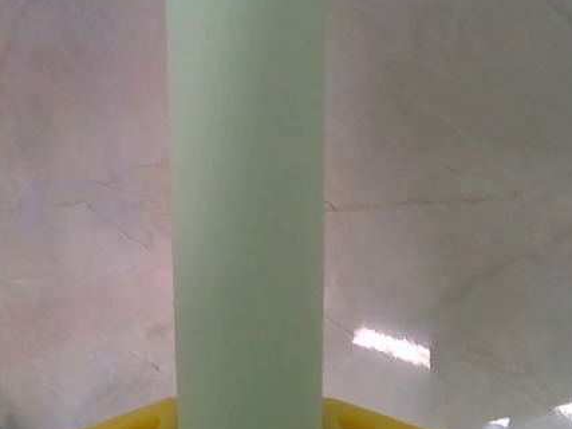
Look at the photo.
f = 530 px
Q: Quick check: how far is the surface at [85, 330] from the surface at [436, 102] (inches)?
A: 10.0 inches
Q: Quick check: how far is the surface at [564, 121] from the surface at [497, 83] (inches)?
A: 0.8 inches
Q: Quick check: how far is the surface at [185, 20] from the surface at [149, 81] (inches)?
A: 7.3 inches
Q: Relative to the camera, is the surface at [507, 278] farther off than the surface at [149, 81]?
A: no
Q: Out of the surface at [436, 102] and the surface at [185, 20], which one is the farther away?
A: the surface at [436, 102]
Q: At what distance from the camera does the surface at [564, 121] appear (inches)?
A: 5.7 inches
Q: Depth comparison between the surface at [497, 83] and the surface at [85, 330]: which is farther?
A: the surface at [85, 330]
